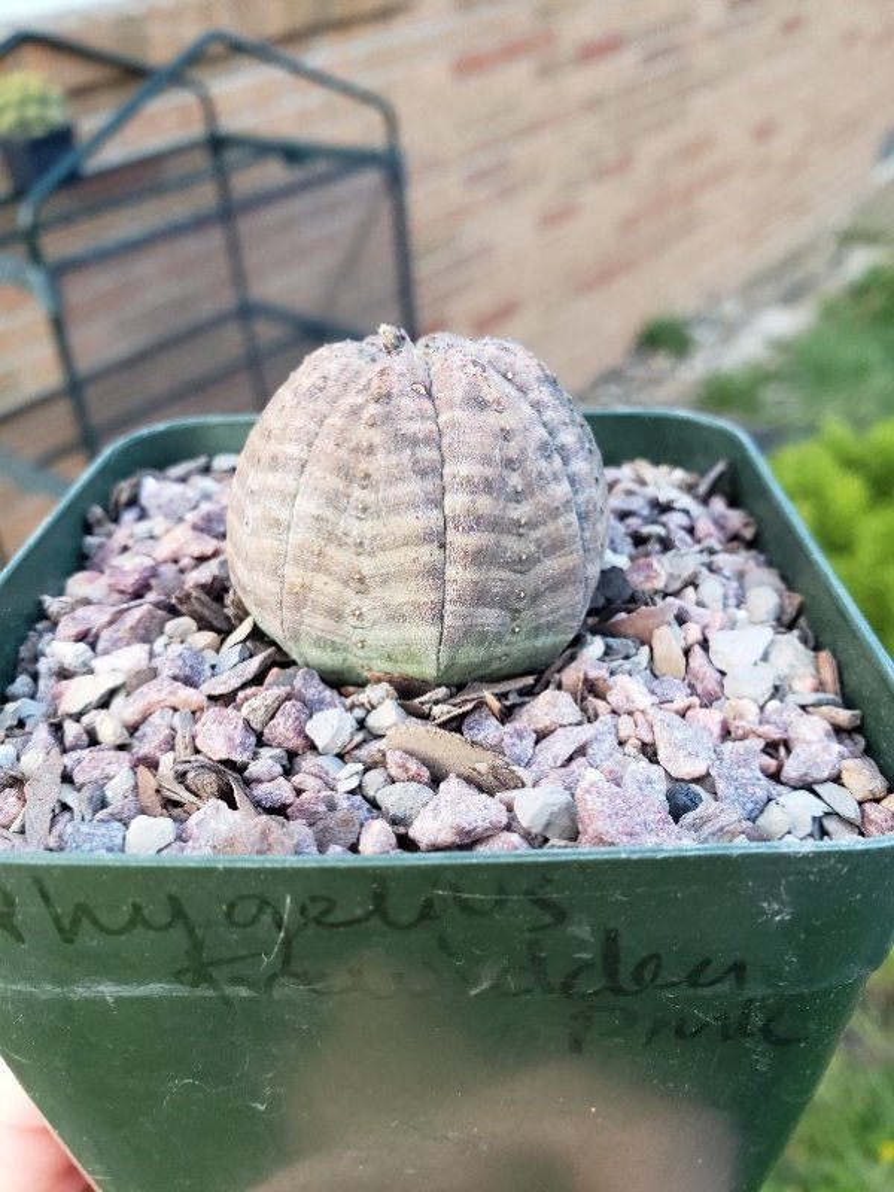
Question: Compute the depth of the red brick at (x=502, y=52) in camera coordinates. Answer in m. Tell me briefly.
Answer: The distance from the camera to the red brick at (x=502, y=52) is 2.60m.

Question: Is point (x=362, y=260) farther from the camera than point (x=343, y=891), or is it the other way around? Tell me briefly.
Answer: Between point (x=362, y=260) and point (x=343, y=891), the more distant from the lens is point (x=362, y=260).

Question: What's the depth of point (x=58, y=793) in this frame? Answer in m. Tell me briefly.
Answer: Point (x=58, y=793) is at a depth of 0.86m.

Question: Give me the depth of point (x=228, y=304). Answer in m. Tell me briefly.
Answer: Relative to the camera, point (x=228, y=304) sits at a depth of 2.19m.

